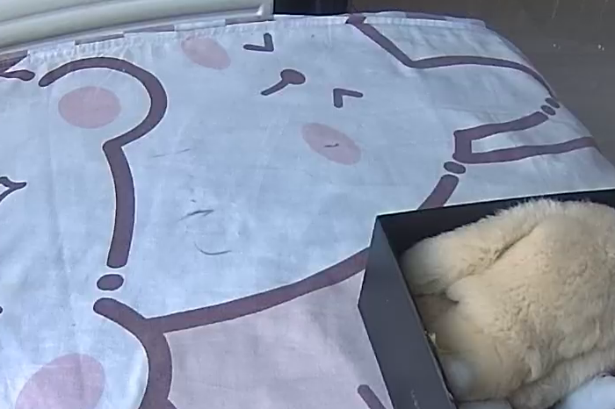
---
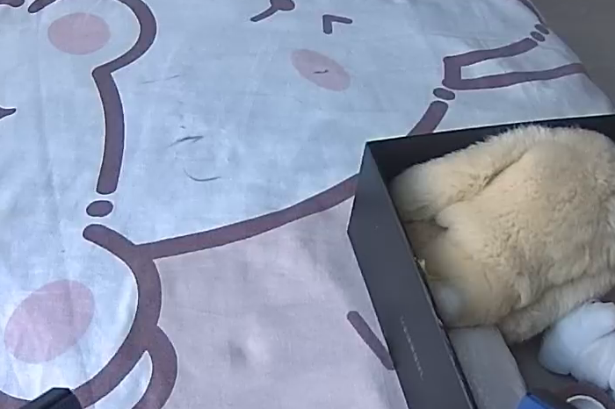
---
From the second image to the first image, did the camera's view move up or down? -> Up
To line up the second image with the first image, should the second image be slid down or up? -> Down
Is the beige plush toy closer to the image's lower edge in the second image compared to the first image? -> No
